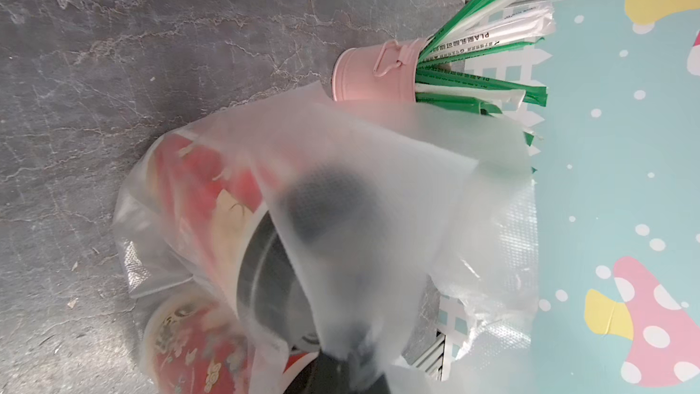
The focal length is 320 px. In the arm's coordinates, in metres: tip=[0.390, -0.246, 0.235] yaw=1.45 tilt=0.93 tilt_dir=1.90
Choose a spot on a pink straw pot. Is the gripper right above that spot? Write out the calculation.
Pink straw pot: at (375, 70)
Spot straight below the gripper: (116, 214)
Offset right in the picture ~ 0.227 m
Offset up in the picture ~ 0.114 m
Picture right, in the arm's axes = (cos(yaw), sin(yaw)) = (cos(1.45), sin(1.45)) = (0.121, 0.993)
Picture up, in the arm's axes = (-sin(yaw), cos(yaw)) = (-0.993, 0.121)
Move = offset right * picture right + offset up * picture up = 0.227 * (0.121, 0.993) + 0.114 * (-0.993, 0.121) = (-0.086, 0.239) m
Goal = tip + move = (0.390, -0.246) + (-0.086, 0.239) = (0.304, -0.007) m
Length of the move = sqrt((-0.086)**2 + 0.239**2) = 0.254 m
Lined up (within 0.02 m)? 0.254 >= 0.02, so no
